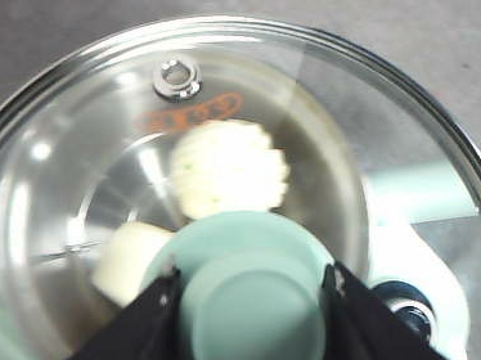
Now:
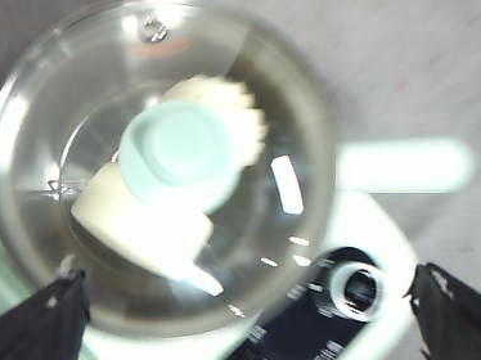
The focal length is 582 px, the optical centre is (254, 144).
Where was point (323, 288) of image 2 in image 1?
hidden
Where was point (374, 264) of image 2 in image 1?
[424, 296]
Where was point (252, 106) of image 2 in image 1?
[275, 144]
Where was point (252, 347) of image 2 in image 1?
out of view
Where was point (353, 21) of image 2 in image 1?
[373, 36]
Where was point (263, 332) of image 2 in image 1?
out of view
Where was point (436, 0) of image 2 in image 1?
[460, 4]
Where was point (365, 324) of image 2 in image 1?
out of view
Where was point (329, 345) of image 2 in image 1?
out of view
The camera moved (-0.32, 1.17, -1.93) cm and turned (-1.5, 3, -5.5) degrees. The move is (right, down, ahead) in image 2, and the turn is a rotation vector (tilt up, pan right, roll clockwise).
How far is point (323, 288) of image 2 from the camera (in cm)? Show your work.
In image 1: hidden, so can't triangulate
Estimated depth ≈ 33.8 cm
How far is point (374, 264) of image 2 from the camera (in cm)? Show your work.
In image 1: (424, 296)
Lens distortion: small
With the camera's turn undone = (424, 296) rotated by (1.5, -3, 5.5) degrees = (376, 292)
Shift in y = 292 − 264 = 28 px
Pixels from centre = 292 − 144 = 148 px
Depth = (focal length × move down − pixels from centre × move ahead) ÷ shift = (582 × 1.17 − 148 × (-1.93)) ÷ 28 = (680.94 − (-285.64)) ÷ 28 = 966.58 ÷ 28 = 34.5 cm
